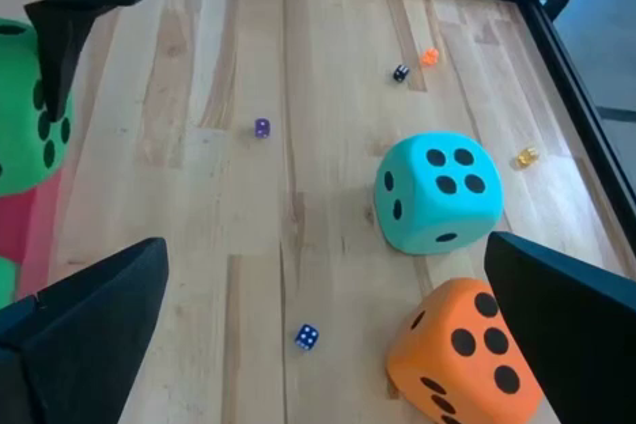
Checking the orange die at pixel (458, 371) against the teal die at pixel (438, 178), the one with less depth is the orange die.
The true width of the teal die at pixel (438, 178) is 10.3 centimeters.
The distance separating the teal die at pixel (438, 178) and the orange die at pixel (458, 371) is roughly 14.1 centimeters.
